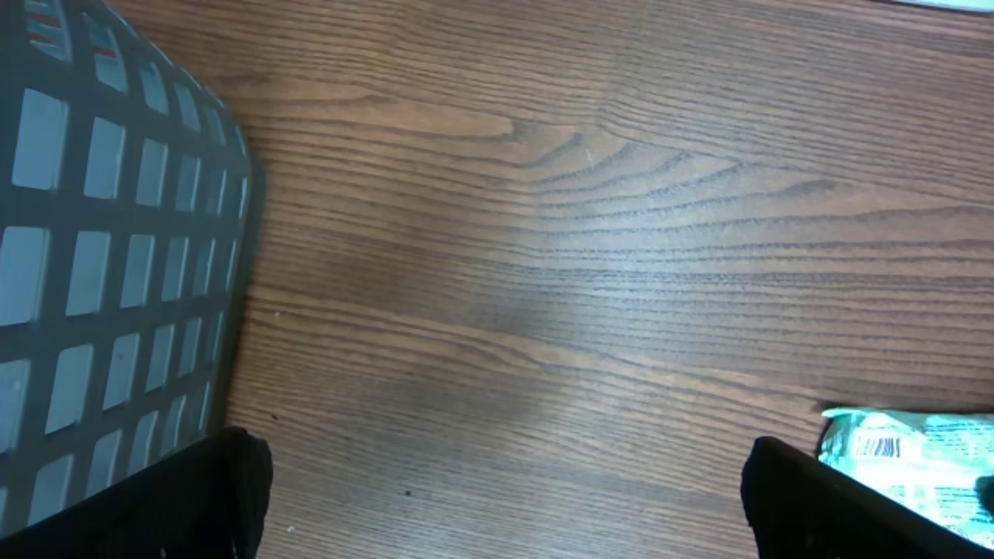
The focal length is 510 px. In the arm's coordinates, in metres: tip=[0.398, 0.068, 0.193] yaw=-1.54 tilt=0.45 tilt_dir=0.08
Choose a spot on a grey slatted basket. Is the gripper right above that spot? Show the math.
Grey slatted basket: pixel (132, 184)
Where the gripper would land: (504, 338)
Error right in the image ≈ -0.123 m
Error up in the image ≈ 0.064 m
Image right, in the arm's axes = (cos(yaw), sin(yaw)) = (cos(-1.54), sin(-1.54)) = (0.031, -1.000)
Image up, in the arm's axes = (-sin(yaw), cos(yaw)) = (1.000, 0.031)
Move = error right * image right + error up * image up = -0.123 * (0.031, -1.000) + 0.064 * (1.000, 0.031) = (0.060, 0.125) m
Goal = tip + move = (0.398, 0.068) + (0.060, 0.125) = (0.458, 0.193) m
Length of the move = sqrt(0.060^2 + 0.125^2) = 0.139 m
Lined up (within 0.02 m)? 0.139 >= 0.02, so no
